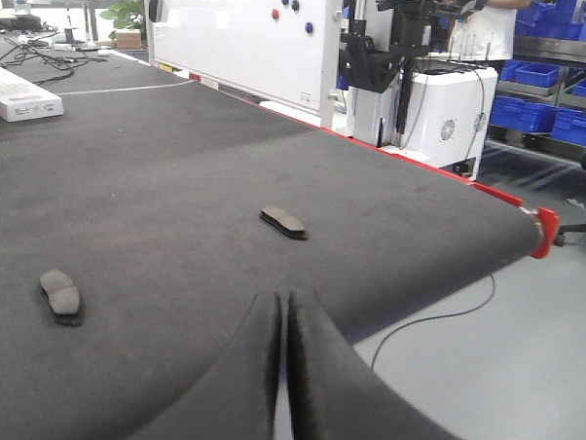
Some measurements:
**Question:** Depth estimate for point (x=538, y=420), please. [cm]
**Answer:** About 146.2 cm

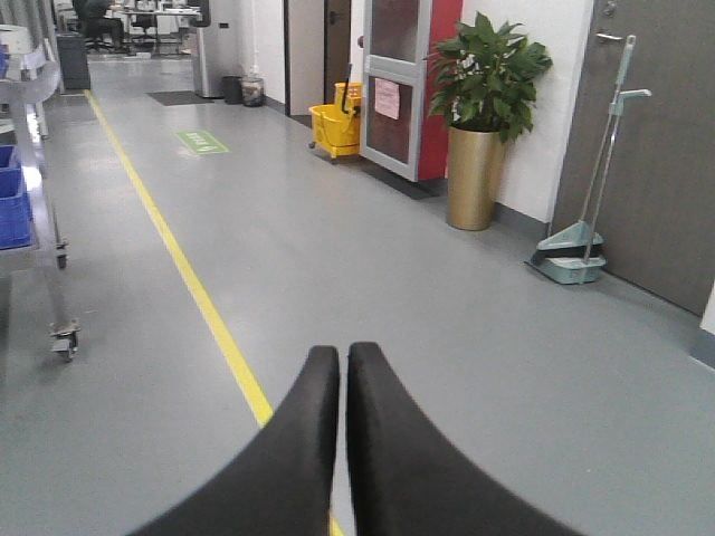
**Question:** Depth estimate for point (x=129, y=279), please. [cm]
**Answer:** About 230.5 cm

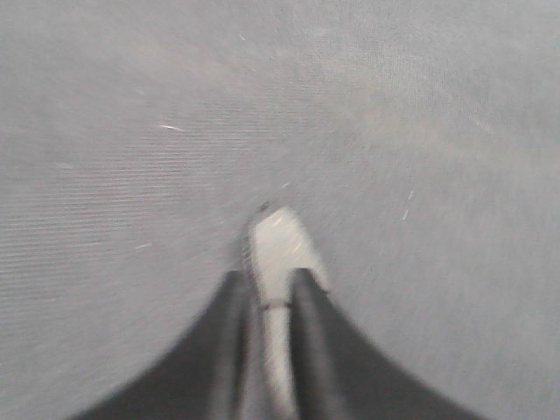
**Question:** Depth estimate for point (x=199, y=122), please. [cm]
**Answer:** About 26.2 cm

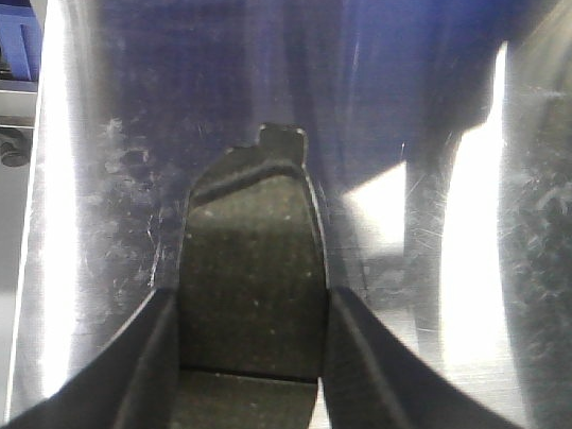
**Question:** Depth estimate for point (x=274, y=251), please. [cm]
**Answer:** About 11.4 cm

